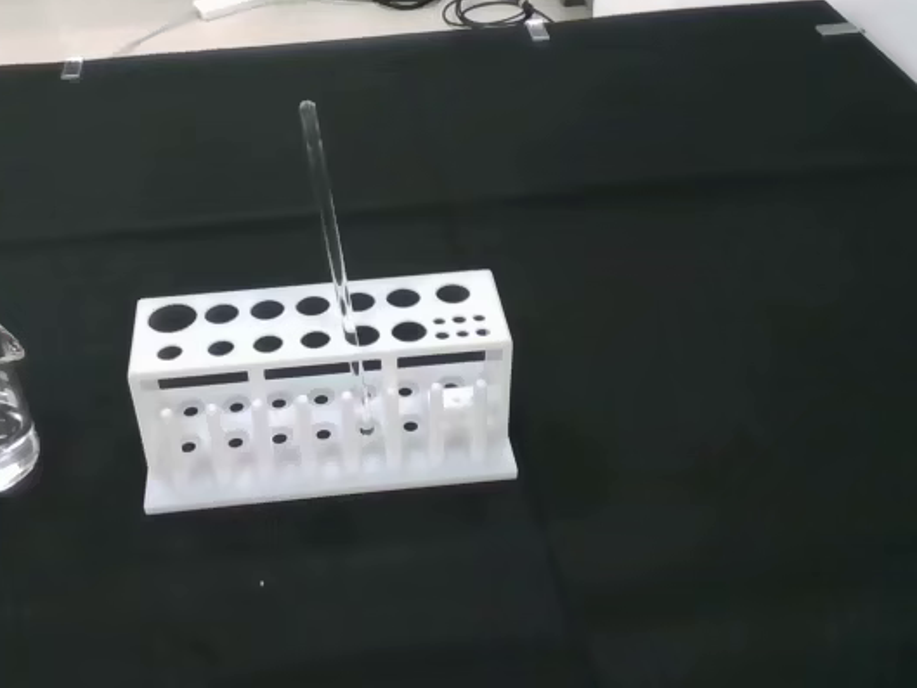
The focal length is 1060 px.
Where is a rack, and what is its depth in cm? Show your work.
Pixel: (156, 437)
Edge pixels: (134, 407), (510, 370)
Size in pixels = sqrt((510 - 134)^2 + (407 - 370)^2) = 378 px
True size ≈ 22.7 cm
Distance = focal length * true size / size in pixels = 1060 * 22.7 / 378 = 63.7 cm
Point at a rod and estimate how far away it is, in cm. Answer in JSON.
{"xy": [330, 227], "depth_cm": 58.6}
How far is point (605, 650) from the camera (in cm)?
56.2
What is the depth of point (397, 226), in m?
0.877
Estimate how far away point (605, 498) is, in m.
0.643
